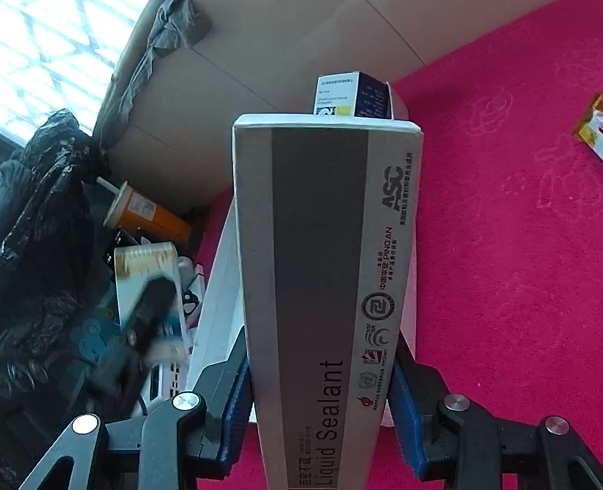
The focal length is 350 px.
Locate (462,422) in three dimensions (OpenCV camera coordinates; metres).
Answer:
(0.037, 0.041, 0.067)

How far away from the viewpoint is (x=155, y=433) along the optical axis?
6.6 cm

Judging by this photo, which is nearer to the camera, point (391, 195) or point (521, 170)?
point (391, 195)

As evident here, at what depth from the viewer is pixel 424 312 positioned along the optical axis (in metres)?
0.222

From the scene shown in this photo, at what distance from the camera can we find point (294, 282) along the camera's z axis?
0.278 ft

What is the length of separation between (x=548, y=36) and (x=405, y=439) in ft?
1.136

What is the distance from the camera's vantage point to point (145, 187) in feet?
2.144

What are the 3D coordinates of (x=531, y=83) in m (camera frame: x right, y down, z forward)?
(0.187, -0.136, 0.220)

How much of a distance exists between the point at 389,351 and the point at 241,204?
5.5cm

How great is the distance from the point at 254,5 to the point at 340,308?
37.1cm

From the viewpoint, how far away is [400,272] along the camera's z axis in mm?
83

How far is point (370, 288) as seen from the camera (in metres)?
0.084

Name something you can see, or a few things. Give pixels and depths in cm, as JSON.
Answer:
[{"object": "black bag", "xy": [19, 282], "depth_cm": 38.8}, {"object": "orange cup", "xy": [149, 214], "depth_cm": 55.9}, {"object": "dark blue box", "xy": [357, 97], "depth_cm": 27.9}]

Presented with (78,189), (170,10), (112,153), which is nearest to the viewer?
(170,10)

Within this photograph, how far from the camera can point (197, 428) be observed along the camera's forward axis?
74 millimetres

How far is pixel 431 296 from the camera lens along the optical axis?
22.4cm

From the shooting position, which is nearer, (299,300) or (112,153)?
(299,300)
